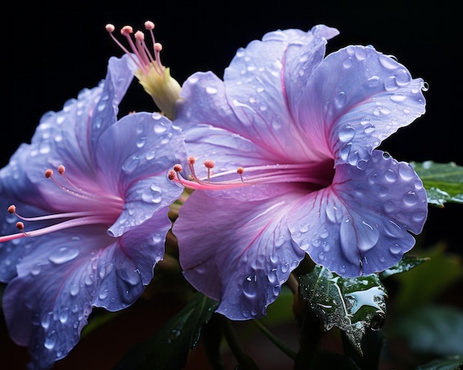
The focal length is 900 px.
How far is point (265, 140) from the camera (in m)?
0.30
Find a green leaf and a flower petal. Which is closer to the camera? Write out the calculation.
Green leaf: pixel (345, 302), depth ≈ 27.1 cm
Flower petal: pixel (80, 129), depth ≈ 32.3 cm
Compare the depths: 27.1 < 32.3
Answer: green leaf
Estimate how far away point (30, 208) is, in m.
0.34
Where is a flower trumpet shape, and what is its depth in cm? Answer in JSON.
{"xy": [293, 167], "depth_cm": 30.3}
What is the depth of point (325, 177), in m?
0.30
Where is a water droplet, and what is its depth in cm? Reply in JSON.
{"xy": [63, 255], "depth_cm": 31.1}
